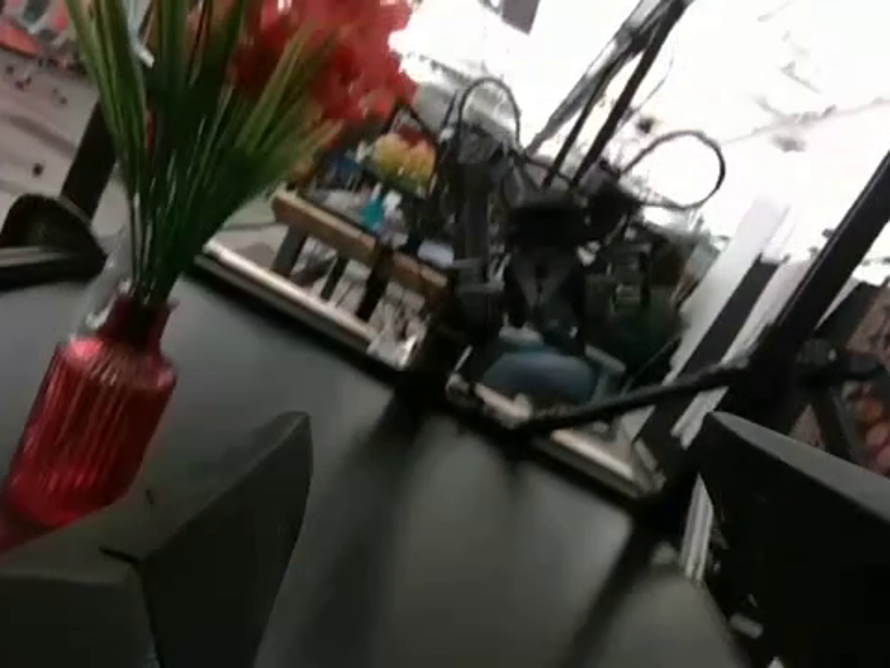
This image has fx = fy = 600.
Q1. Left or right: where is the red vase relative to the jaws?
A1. Left.

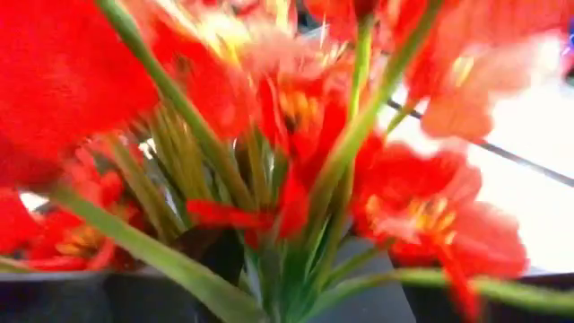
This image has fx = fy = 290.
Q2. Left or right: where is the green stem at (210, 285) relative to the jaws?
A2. Left.

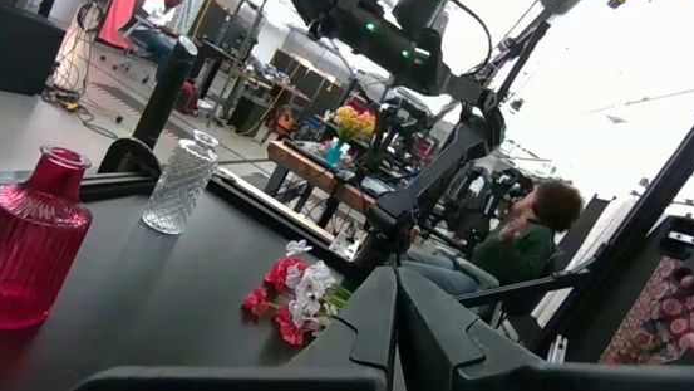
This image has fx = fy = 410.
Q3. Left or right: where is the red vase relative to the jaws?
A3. Left.

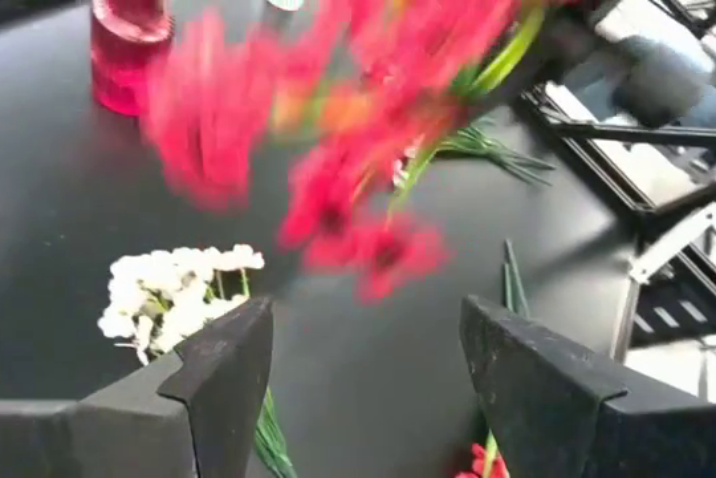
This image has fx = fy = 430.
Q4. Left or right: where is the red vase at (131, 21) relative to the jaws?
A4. Left.

